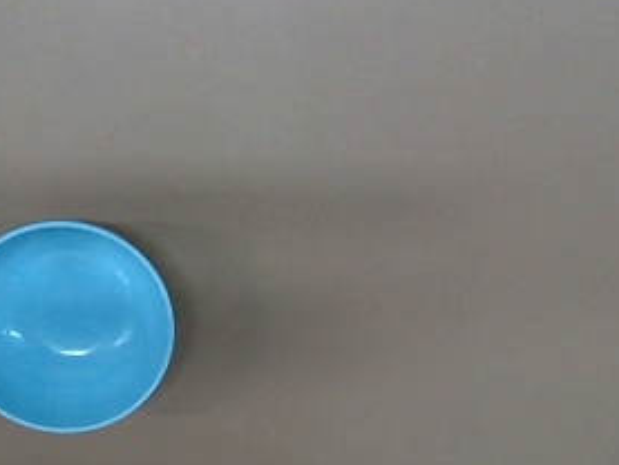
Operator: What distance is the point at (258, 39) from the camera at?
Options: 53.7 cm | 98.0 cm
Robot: 53.7 cm
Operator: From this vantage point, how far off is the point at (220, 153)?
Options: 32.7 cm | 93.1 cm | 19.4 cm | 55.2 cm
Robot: 55.2 cm
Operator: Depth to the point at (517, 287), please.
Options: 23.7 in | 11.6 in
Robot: 23.7 in
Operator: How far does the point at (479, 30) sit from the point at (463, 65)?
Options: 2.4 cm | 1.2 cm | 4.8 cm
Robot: 2.4 cm
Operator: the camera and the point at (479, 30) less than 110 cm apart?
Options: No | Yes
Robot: Yes
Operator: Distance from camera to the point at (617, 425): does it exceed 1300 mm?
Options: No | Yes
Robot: No
